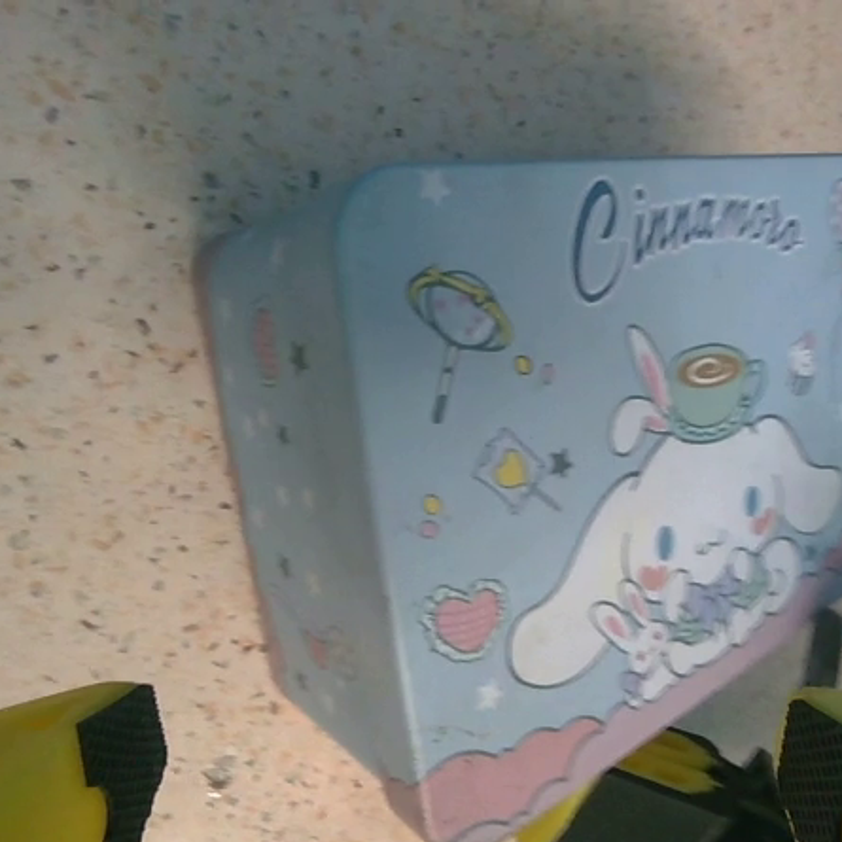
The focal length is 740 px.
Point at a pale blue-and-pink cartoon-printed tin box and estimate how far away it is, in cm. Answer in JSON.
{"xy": [549, 407], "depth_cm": 14.1}
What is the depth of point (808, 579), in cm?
20.9
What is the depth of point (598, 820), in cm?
20.1
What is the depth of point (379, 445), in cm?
12.1
